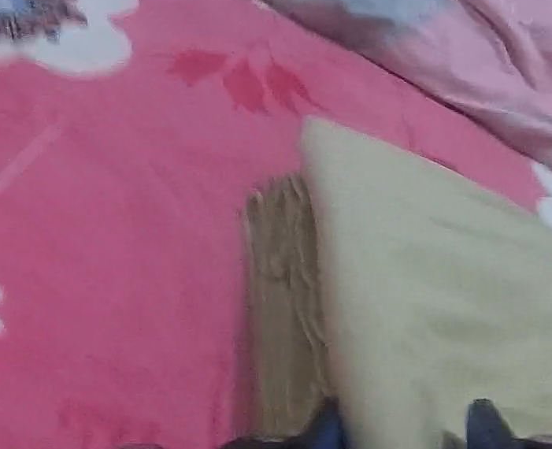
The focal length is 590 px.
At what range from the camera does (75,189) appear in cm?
26.6

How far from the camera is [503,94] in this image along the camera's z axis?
577 millimetres

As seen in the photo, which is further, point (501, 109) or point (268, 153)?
point (501, 109)

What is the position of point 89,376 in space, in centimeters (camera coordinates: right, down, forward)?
(-6.6, 5.0, 19.2)

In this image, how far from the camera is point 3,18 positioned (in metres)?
0.378

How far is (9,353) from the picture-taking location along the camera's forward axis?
183mm

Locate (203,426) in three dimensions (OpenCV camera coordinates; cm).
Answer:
(-2.7, 6.8, 19.4)

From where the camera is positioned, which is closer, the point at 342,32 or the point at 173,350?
the point at 173,350

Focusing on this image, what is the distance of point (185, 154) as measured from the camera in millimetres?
330

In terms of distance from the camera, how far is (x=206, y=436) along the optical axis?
0.191 meters

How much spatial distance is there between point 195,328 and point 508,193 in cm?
35.0

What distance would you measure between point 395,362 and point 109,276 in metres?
0.125

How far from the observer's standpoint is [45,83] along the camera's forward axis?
1.085ft

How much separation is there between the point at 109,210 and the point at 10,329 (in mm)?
86

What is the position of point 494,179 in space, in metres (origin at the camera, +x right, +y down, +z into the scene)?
(0.191, -0.042, 0.494)

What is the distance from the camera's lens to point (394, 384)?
152 mm

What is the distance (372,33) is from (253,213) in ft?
1.190

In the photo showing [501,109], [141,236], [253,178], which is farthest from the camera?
[501,109]

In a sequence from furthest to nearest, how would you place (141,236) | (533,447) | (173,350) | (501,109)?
(501,109)
(141,236)
(173,350)
(533,447)

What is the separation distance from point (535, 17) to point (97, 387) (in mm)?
649

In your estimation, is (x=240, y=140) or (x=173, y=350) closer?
(x=173, y=350)

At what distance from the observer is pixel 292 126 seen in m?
0.418
